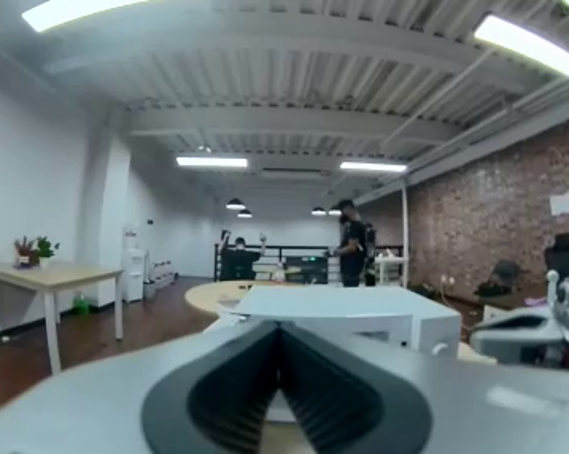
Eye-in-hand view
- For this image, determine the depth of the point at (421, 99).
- Roughly 2.60 meters
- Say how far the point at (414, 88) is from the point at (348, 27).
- Roughly 1.36 meters
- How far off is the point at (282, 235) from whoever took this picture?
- Roughly 4.89 meters
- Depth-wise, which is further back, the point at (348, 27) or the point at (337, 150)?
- The point at (337, 150)
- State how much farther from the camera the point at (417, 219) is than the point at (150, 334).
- Roughly 2.33 meters
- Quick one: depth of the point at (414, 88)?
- Roughly 2.39 meters
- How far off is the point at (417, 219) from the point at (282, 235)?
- Roughly 2.79 meters
